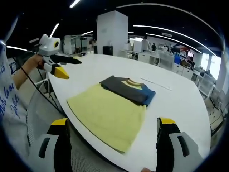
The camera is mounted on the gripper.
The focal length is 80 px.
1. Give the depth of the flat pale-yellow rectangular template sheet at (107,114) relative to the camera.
approximately 30.1 cm
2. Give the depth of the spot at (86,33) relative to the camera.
approximately 484.8 cm
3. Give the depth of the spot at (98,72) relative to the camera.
approximately 68.3 cm
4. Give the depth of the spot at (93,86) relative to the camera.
approximately 48.0 cm
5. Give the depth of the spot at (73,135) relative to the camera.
approximately 20.7 cm
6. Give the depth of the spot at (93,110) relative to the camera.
approximately 31.8 cm
